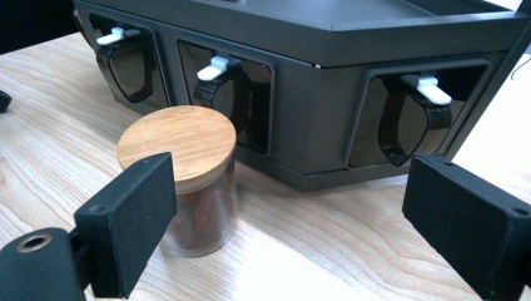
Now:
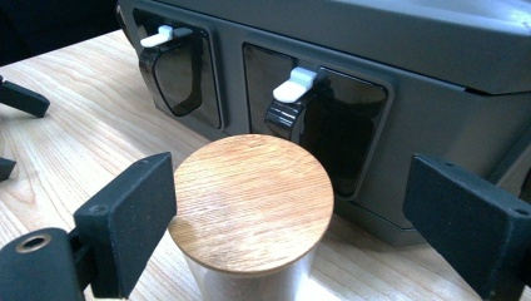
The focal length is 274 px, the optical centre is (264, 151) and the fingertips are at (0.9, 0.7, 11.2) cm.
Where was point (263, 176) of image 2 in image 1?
[190, 130]
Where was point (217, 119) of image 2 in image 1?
[165, 104]
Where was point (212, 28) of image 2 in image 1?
[154, 29]
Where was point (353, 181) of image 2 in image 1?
[265, 142]
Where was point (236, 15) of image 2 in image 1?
[170, 19]
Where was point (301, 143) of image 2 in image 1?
[220, 110]
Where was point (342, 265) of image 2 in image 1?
[266, 208]
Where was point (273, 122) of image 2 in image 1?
[200, 96]
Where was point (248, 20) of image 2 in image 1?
[179, 22]
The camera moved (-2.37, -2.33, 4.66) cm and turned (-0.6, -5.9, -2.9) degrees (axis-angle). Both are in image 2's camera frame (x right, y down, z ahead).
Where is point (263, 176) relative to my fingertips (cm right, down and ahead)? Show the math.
Same point in image 1: (190, 130)
Lens distortion: small
With the camera's turn undone = (190, 130) rotated by (0.6, 5.9, 2.9) degrees = (221, 125)
Disparity in y = 125 - 176 = -51 px
Pixels from centre = 125 - 151 = -26 px
Depth = (focal length * move down - pixels from centre * move ahead) / disparity = (274 * (-2.33) - (-26) * 4.66) / (-51) = (-638.42 - (-121.16)) / (-51) = -517.26 / (-51) = 10.1 cm
Right of the camera = (x - centre x) * depth / focal length = (263 - 264) * 10.1 / 274 = 0.0 cm
Down from the camera = (y - centre y) * depth / focal length = (176 - 151) * 10.1 / 274 = 0.9 cm
Offset = (right, down, depth) - fingertips = (0.0, 0.9, 10.1) - (0.9, 0.7, 11.2) = (-0.9, 0.2, -1.1) cm
Between the fingers? yes
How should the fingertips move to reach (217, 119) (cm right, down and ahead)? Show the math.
Same point in image 1: (165, 104)
Lens distortion: small
With the camera's turn undone = (165, 104) rotated by (0.6, 5.9, 2.9) degrees = (198, 98)
Disparity in y = 98 - 119 = -21 px
Pixels from centre = 98 - 151 = -53 px
Depth = (focal length * move down - pixels from centre * move ahead) / disparity = (274 * (-2.33) - (-53) * 4.66) / (-21) = (-638.42 - (-246.98)) / (-21) = -391.44 / (-21) = 18.6 cm
Right of the camera = (x - centre x) * depth / focal length = (217 - 264) * 18.6 / 274 = -3.2 cm
Down from the camera = (y - centre y) * depth / focal length = (119 - 151) * 18.6 / 274 = -2.2 cm
Offset = (right, down, depth) - fingertips = (-3.2, -2.2, 18.6) - (0.9, 0.7, 11.2) = (-4.1, -2.9, 7.4) cm
Between the fingers? no
